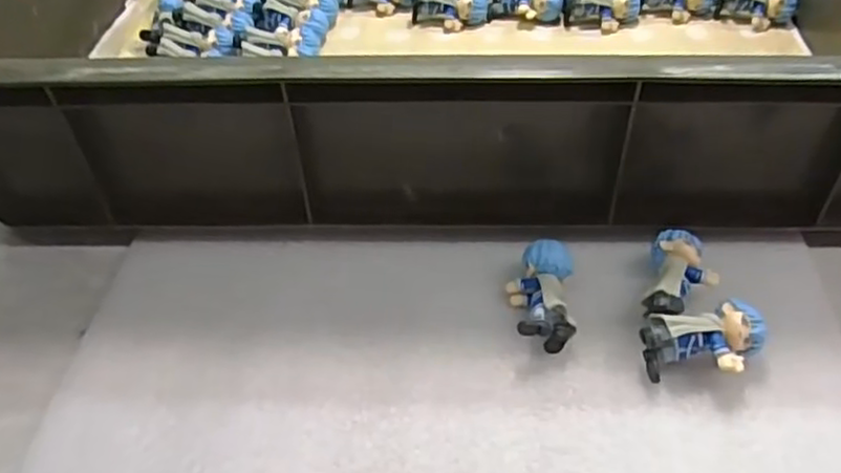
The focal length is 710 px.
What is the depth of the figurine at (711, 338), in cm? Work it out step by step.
Edge pixels: (642, 350), (766, 330)
True span ~ 6.3 cm
Apparent span = sqrt((766 - 642)**2 + (350 - 330)**2) = 126 px
Distance = focal length * true span / apparent span = 710 * 6.3 / 126 = 35.5 cm
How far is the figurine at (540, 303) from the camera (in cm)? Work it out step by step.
Edge pixels: (542, 238), (548, 353)
True span ~ 6.2 cm
Apparent span = sqrt((548 - 542)**2 + (353 - 238)**2) = 115 px
Distance = focal length * true span / apparent span = 710 * 6.2 / 115 = 38.3 cm
